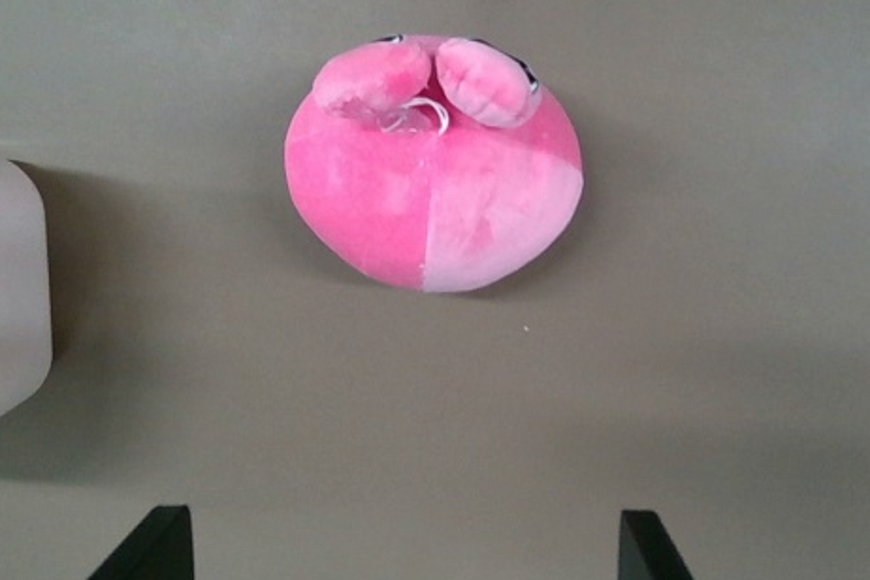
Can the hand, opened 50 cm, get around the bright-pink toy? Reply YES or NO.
YES.
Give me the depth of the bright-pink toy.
39.4 cm.
